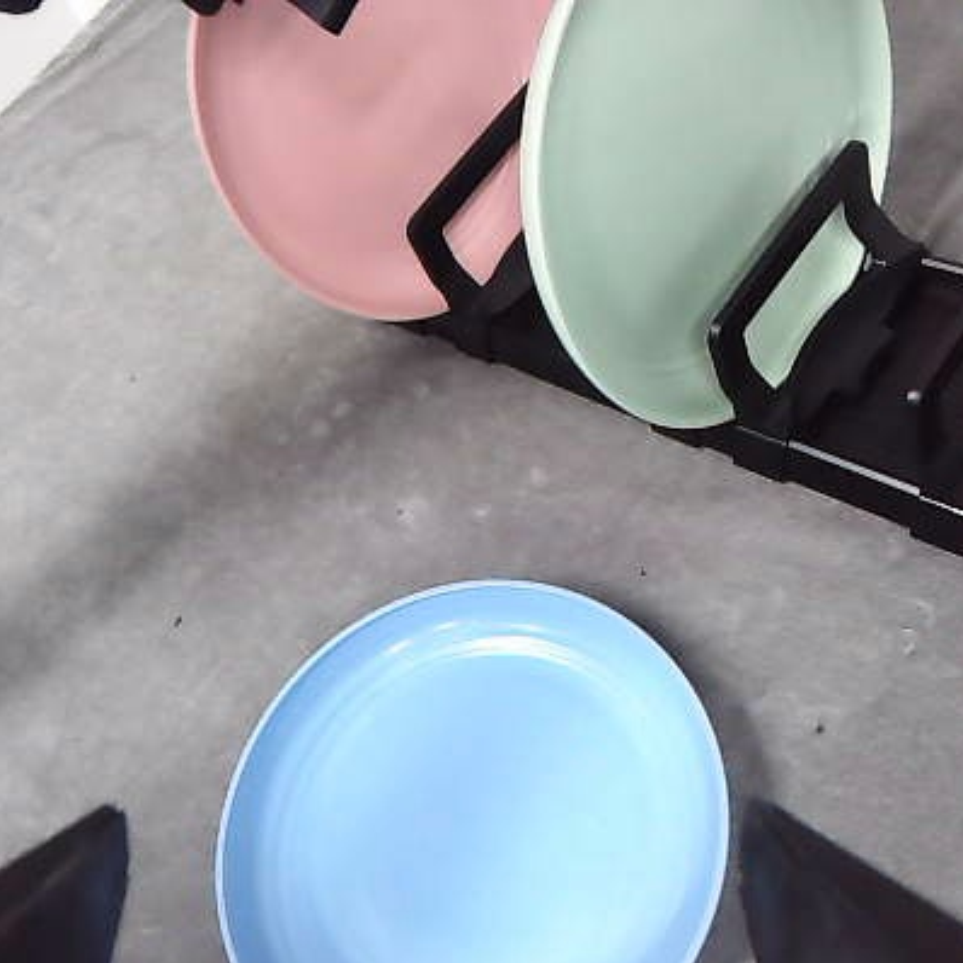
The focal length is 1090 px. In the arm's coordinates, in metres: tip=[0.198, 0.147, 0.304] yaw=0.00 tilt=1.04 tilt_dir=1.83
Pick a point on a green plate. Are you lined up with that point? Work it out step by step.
Green plate: pixel (685, 119)
Spot straight below the gripper: below the image
Gap right in the image ≈ 0.039 m
Gap up in the image ≈ 0.335 m
Image right, in the arm's axes = (cos(yaw), sin(yaw)) = (cos(0.00), sin(0.00)) = (1.000, 0.000)
Image up, in the arm's axes = (-sin(yaw), cos(yaw)) = (0.000, 1.000)
Move = gap right × image right + gap up × image up = 0.039 × (1.000, 0.000) + 0.335 × (0.000, 1.000) = (0.039, 0.335) m
Target = tip + move = (0.198, 0.147) + (0.039, 0.335) = (0.237, 0.482) m
Length of the move = √(0.039² + 0.335²) = 0.337 m
Lined up (within 0.02 m)? 0.337 ≥ 0.02, so no
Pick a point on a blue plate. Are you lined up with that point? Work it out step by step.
Blue plate: pixel (470, 860)
Spot straight below the gripper: below the image
Gap right in the image ≈ -0.093 m
Gap up in the image ≈ 0.103 m
Image right, in the arm's axes = (cos(yaw), sin(yaw)) = (cos(0.00), sin(0.00)) = (1.000, 0.000)
Image up, in the arm's axes = (-sin(yaw), cos(yaw)) = (0.000, 1.000)
Move = gap right × image right + gap up × image up = -0.093 × (1.000, 0.000) + 0.103 × (0.000, 1.000) = (-0.093, 0.103) m
Target = tip + move = (0.198, 0.147) + (-0.093, 0.103) = (0.105, 0.250) m
Length of the move = √((-0.093)² + 0.103²) = 0.139 m
Lined up (within 0.02 m)? 0.139 ≥ 0.02, so no
